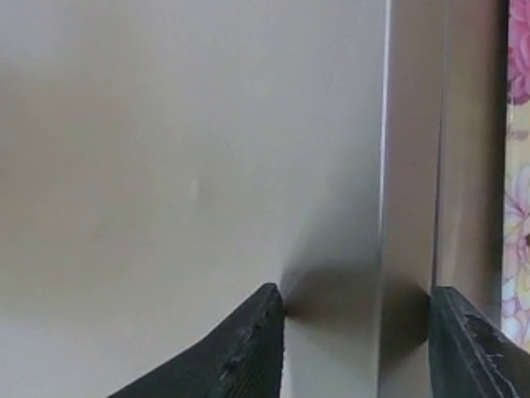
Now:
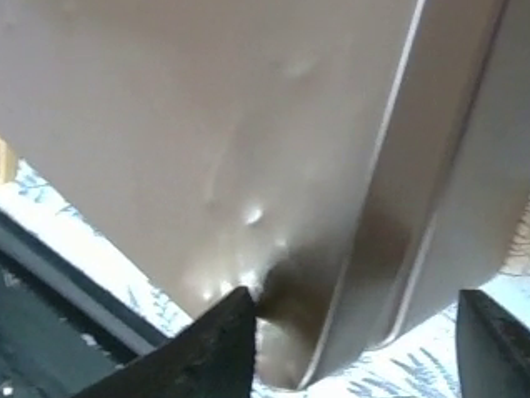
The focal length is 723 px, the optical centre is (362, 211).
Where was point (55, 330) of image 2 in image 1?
out of view
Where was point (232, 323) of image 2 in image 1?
on the gripper
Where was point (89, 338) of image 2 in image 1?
out of view
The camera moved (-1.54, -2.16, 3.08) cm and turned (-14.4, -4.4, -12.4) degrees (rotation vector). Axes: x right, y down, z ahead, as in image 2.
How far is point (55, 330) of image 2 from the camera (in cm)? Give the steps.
Same point in image 1: out of view, so can't triangulate
Estimated depth ≈ 37.6 cm
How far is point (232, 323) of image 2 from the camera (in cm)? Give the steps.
Same point in image 1: it moves with the camera, so can't triangulate
Estimated depth ≈ 11.6 cm
